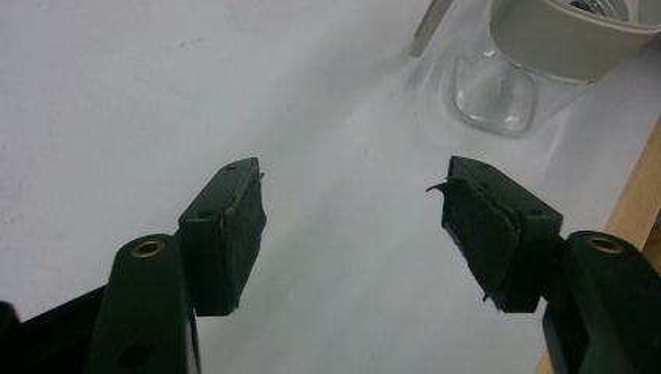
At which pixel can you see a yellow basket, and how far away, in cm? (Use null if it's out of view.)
null
Give me the range from the camera to the point at (348, 88). (Unit: cm) Reply in plain English.
26.1cm from the camera.
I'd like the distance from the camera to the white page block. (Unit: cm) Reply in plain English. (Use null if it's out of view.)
null
